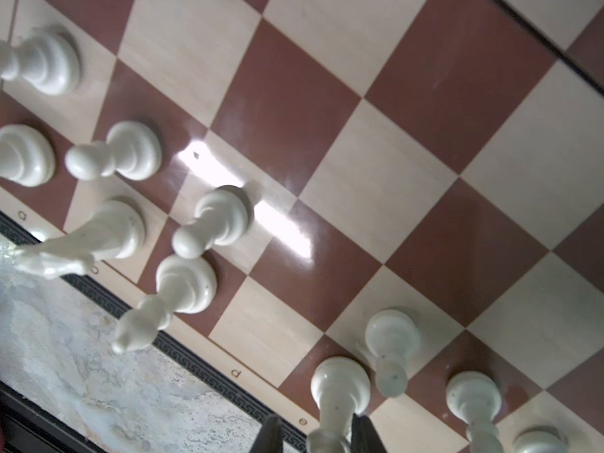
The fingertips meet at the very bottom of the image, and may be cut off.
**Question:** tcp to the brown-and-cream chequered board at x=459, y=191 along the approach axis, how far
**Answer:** 2.4 cm

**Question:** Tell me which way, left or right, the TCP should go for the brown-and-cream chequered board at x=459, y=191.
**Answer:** right

